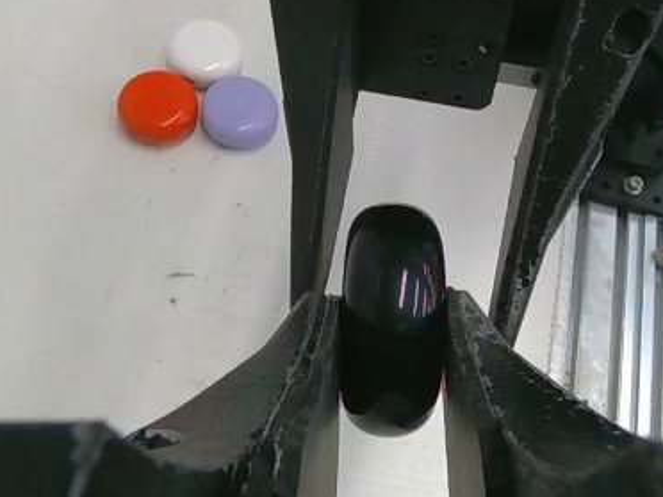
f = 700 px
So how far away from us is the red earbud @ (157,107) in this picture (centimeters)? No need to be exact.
43cm
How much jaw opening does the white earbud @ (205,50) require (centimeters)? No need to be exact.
5cm
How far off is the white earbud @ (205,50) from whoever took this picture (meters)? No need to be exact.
0.46m
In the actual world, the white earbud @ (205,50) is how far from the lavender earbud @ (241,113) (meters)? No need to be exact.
0.05m
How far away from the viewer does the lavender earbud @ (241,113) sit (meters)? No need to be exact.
0.44m
